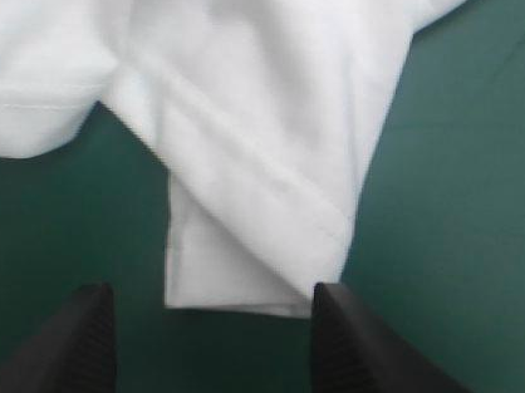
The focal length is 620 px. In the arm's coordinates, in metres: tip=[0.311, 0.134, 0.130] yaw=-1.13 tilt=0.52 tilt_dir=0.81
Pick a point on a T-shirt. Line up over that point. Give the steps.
T-shirt: at (229, 258)
Spot straight below the gripper: (238, 306)
Offset right in the picture ≈ -0.003 m
Offset up in the picture ≈ 0.012 m
Picture right, in the arm's axes = (cos(yaw), sin(yaw)) = (cos(-1.13), sin(-1.13)) = (0.427, -0.904)
Picture up, in the arm's axes = (-sin(yaw), cos(yaw)) = (0.904, 0.427)
Move = offset right · picture right + offset up · picture up = -0.003 · (0.427, -0.904) + 0.012 · (0.904, 0.427) = (0.010, 0.008) m
Target = tip + move = (0.311, 0.134) + (0.010, 0.008) = (0.321, 0.142) m
Length of the move = √(0.010² + 0.008²) = 0.013 m
Already lined up (within 0.02 m)? 0.013 < 0.02, so yes
